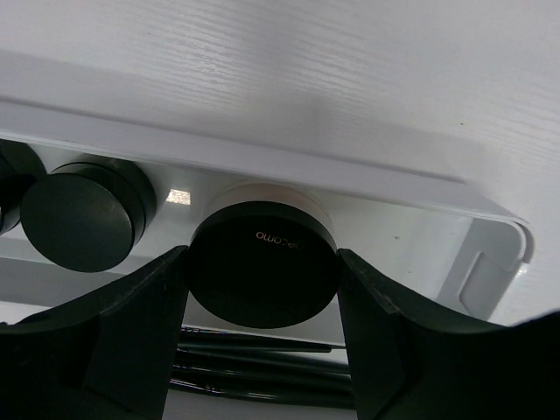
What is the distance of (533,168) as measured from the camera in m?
0.171

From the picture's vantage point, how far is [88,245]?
0.141m

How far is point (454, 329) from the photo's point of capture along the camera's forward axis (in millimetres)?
62

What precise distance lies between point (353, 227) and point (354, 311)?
0.071 m

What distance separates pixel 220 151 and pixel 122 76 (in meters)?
0.055

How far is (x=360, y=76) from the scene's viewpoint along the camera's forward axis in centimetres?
15.1

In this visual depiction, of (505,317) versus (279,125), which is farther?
(505,317)

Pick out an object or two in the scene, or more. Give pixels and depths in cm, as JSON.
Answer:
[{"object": "black-lidded round pot", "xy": [263, 263], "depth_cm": 13.7}]

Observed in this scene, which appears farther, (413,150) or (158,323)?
(413,150)

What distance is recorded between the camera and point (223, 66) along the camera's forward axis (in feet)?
0.486

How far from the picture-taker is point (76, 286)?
16.9 cm

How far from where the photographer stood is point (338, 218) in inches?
6.87

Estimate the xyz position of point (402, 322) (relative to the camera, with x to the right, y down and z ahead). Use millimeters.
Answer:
(27, 22, 72)

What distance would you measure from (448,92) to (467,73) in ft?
0.036

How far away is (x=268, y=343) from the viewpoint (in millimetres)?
197

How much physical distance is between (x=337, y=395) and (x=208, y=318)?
0.109 metres

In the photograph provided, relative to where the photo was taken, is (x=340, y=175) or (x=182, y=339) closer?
(x=340, y=175)

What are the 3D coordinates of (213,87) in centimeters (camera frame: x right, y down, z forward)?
(-2.8, -5.7, 15.1)
